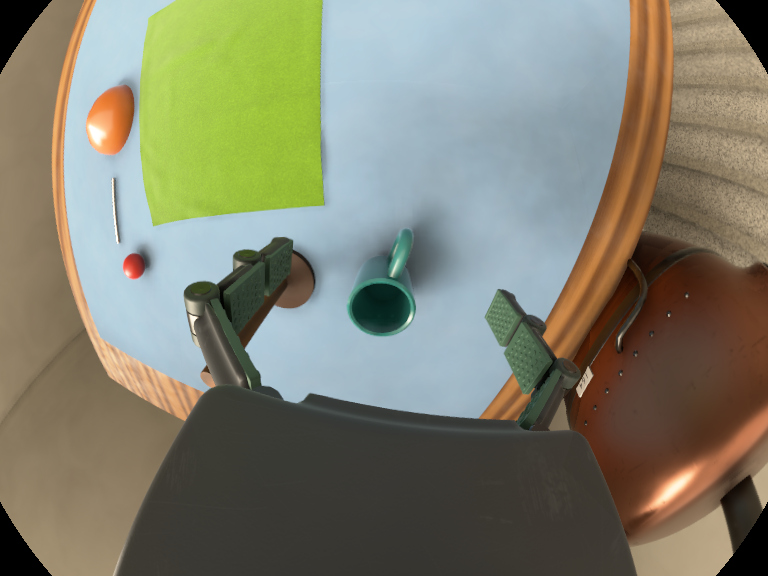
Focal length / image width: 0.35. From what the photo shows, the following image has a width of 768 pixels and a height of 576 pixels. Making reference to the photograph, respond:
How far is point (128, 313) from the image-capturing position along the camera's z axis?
0.309m

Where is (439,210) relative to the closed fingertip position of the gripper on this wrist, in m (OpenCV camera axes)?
(0.043, -0.066, 0.061)

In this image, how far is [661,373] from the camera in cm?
14.9

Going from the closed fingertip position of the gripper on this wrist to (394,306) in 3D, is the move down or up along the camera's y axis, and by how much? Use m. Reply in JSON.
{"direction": "down", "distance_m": 0.023}

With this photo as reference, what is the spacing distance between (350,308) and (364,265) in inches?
1.90

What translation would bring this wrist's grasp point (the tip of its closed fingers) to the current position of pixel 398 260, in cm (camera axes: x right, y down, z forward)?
(0.3, -1.6, 2.8)

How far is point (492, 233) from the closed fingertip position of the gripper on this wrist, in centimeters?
12.8

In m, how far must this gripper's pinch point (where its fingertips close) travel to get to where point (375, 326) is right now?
0.074

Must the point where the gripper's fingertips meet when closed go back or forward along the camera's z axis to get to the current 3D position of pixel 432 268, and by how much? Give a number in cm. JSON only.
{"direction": "forward", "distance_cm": 8.8}

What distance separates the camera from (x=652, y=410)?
14.2 centimetres

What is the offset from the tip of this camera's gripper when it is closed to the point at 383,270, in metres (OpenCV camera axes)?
(-0.008, -0.009, 0.045)

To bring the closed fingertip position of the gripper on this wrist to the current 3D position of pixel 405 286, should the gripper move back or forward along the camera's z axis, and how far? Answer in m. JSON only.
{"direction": "forward", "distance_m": 0.034}

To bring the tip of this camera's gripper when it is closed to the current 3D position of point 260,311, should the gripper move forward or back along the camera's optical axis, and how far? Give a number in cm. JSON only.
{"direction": "forward", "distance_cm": 3.0}

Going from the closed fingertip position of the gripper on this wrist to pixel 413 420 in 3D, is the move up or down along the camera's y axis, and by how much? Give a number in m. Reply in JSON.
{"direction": "down", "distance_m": 0.033}

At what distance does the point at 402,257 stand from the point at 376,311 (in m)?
0.074

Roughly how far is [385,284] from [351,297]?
0.200ft

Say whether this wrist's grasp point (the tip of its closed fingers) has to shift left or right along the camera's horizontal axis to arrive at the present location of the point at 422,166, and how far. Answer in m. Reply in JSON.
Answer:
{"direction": "right", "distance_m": 0.026}

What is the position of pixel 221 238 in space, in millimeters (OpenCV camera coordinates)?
(-177, -54, 248)

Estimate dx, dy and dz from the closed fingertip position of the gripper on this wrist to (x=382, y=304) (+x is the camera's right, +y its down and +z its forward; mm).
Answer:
(-9, 21, 93)

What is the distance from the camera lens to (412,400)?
1.157 feet
